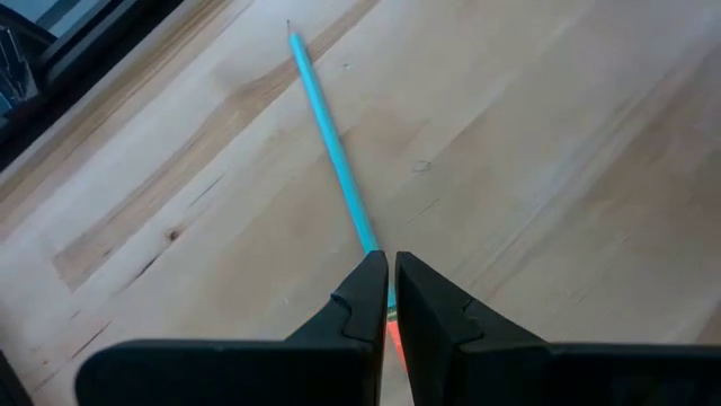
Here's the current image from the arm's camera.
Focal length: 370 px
(1) How far would I have to move to get from the light-blue pencil @ (328, 134) to the spot at pixel (362, 332) in a straight line?
(a) 7.8 centimeters
(b) 2.3 centimeters
(c) 14.3 centimeters
(d) 4.3 centimeters
Solution: c
(2) Depth comparison between the spot at pixel (633, 299) and the spot at pixel (362, 332): which is farther?
(a) the spot at pixel (633, 299)
(b) the spot at pixel (362, 332)
Solution: a
(3) Find the distance between the light-blue pencil @ (328, 134) and the camera.
(a) 31.5 centimeters
(b) 19.0 centimeters
Solution: b
